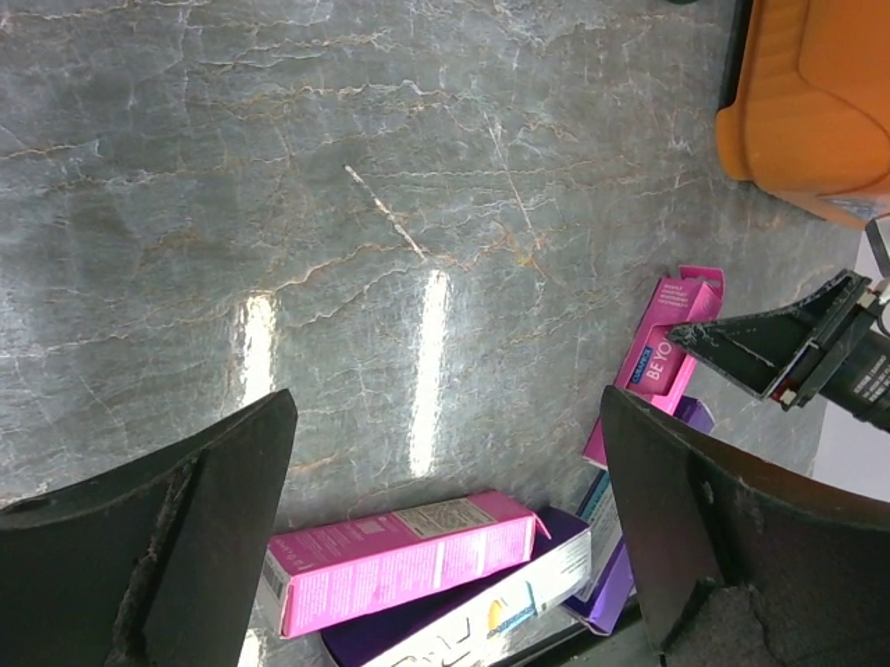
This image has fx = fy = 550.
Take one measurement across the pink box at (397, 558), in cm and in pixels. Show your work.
True size ≈ 4.6 cm
Opposite edges: (386, 515), (408, 601)
Apparent size = √((408 - 386)² + (601 - 515)²) = 89 px
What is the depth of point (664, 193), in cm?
42.7
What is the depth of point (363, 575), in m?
0.266
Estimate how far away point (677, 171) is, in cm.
43.3
